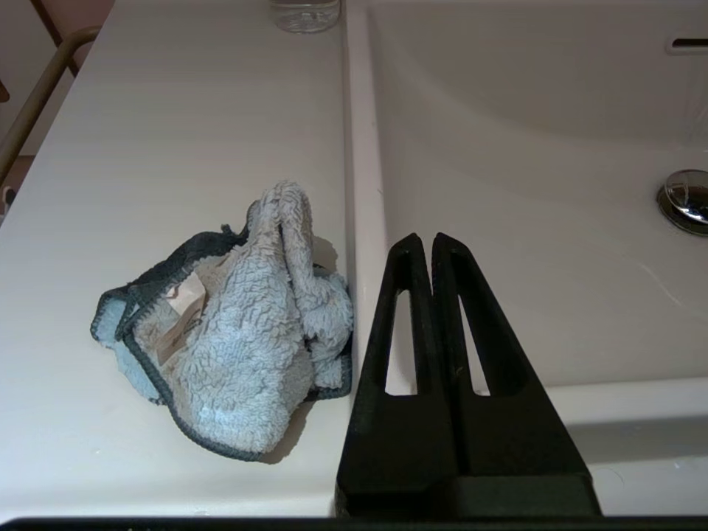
**Looking at this photo, what's the depth of the surface at [661, 123] (centimetres)? Reply in plain English.**
Relative to the camera, the surface at [661, 123] sits at a depth of 42.7 centimetres.

**the depth at the counter at [171, 133] (centimetres)? Reply in plain English.**
The counter at [171, 133] has a depth from the camera of 39.2 centimetres.

**how far is it the counter at [171, 133] to the towel at [237, 324]
Use centimetres. Reply in plain English.**
Between the counter at [171, 133] and the towel at [237, 324], the distance is 25.5 centimetres.

**What depth does the camera see the towel at [237, 324] at (centimetres)? Reply in plain English.**
Looking through the camera, the towel at [237, 324] is about 19.4 centimetres away.

